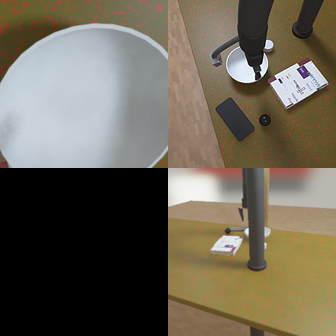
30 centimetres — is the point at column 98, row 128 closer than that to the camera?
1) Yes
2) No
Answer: 1
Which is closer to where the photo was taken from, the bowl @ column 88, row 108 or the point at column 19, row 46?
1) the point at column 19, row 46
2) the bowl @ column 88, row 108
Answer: 1
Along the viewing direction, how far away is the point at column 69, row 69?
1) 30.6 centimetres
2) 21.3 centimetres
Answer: 2
